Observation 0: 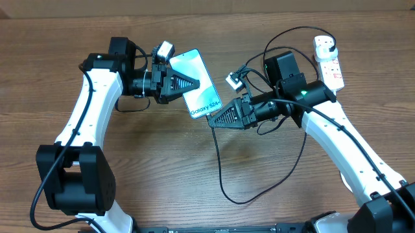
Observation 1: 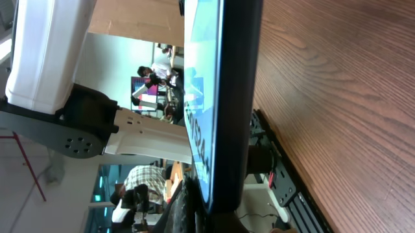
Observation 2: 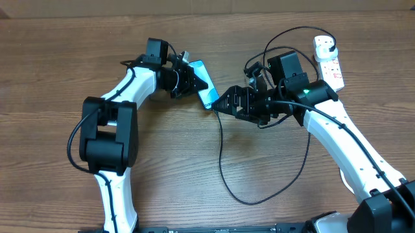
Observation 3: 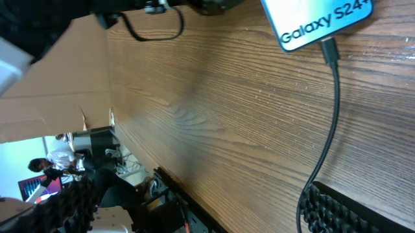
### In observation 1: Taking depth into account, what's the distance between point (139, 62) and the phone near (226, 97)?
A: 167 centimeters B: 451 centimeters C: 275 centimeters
B

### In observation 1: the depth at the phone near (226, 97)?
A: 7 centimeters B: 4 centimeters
B

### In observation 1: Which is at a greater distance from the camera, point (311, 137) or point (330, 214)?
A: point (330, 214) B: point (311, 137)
B

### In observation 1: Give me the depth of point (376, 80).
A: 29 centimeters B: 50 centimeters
A

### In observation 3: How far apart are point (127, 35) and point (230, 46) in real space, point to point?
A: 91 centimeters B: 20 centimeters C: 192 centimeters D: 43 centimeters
D

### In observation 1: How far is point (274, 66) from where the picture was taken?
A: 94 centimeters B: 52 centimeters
B

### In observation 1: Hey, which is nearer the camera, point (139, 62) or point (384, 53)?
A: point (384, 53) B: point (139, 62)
A

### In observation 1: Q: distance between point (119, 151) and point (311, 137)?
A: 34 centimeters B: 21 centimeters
A

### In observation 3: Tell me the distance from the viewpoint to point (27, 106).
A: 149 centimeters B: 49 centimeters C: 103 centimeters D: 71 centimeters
D

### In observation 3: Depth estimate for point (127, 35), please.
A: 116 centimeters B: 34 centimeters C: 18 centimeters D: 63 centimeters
D

